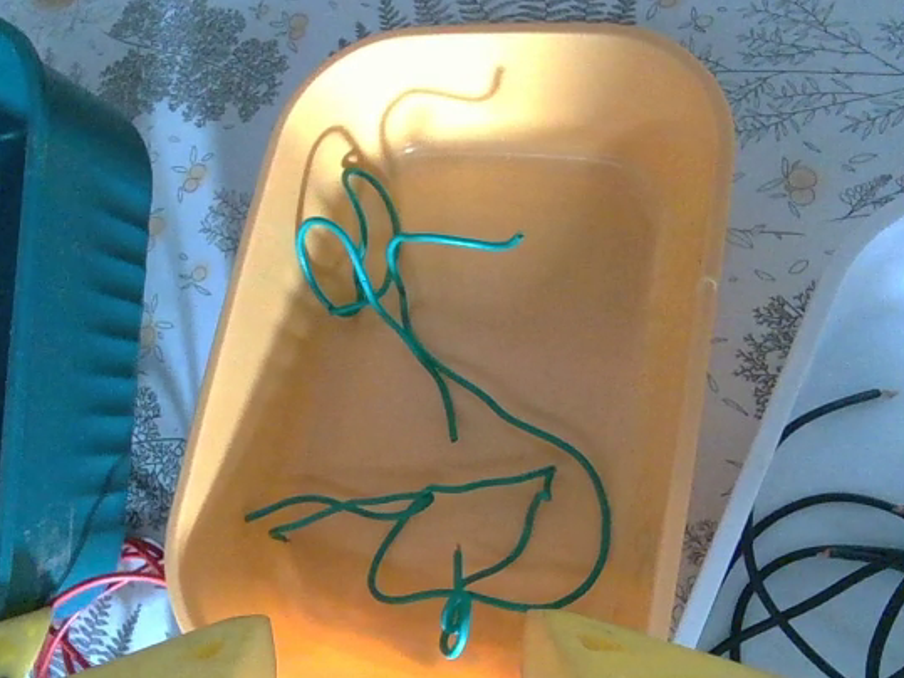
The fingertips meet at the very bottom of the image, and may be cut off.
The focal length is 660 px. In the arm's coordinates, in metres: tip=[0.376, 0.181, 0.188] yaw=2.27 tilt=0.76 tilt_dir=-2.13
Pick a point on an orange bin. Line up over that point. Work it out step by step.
Orange bin: pixel (581, 136)
Where the gripper would land: (518, 602)
Offset right in the image ≈ 0.039 m
Offset up in the image ≈ 0.177 m
Image right, in the arm's axes = (cos(yaw), sin(yaw)) = (cos(2.27), sin(2.27)) = (-0.644, 0.765)
Image up, in the arm's axes = (-sin(yaw), cos(yaw)) = (-0.765, -0.644)
Move = offset right * image right + offset up * image up = 0.039 * (-0.644, 0.765) + 0.177 * (-0.765, -0.644) = (-0.161, -0.084) m
Target = tip + move = (0.376, 0.181) + (-0.161, -0.084) = (0.215, 0.097) m
Distance to move = sqrt((-0.161)^2 + (-0.084)^2) = 0.182 m
Lined up already (within 0.02 m)? 0.182 >= 0.02, so no
